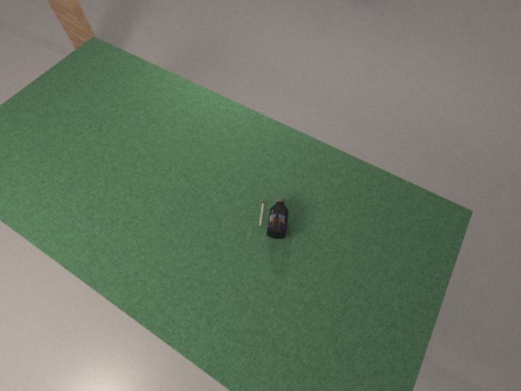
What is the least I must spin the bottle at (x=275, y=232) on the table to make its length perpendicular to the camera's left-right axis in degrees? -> ~9 deg
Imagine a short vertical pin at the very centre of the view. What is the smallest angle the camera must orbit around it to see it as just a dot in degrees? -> ~29 deg
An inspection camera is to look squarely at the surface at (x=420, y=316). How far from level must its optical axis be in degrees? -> ~90 deg
